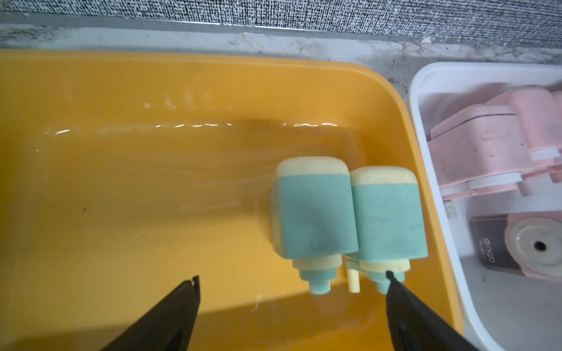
Operator: Given the spot at pixel (59, 155) and the spot at pixel (318, 55), return the one closer to the camera. Answer in JSON.
Robot: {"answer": "spot at pixel (59, 155)"}
Operator: Work out whether the spot at pixel (393, 198) or the spot at pixel (64, 184) is the more distant one. Answer in JSON.
Robot: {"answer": "spot at pixel (64, 184)"}
Operator: So is the spot at pixel (248, 201) further from the camera than 14 cm, would you say? Answer in JSON.
Robot: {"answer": true}
Operator: How distant is the spot at pixel (64, 184) from the spot at pixel (173, 184), in cm? Answer in JSON.
Robot: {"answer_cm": 9.0}
Operator: I'd like the distance from the camera to the spot at pixel (173, 184). In cm, please. Answer in JSON.
Robot: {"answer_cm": 18.8}
Operator: does the camera sit more than 10 cm from the spot at pixel (114, 128)
Answer in JSON.
Robot: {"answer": true}
Operator: Estimate the distance that separates the spot at pixel (393, 198) and the spot at pixel (114, 128). In cm, please. Answer in JSON.
Robot: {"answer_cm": 25.4}
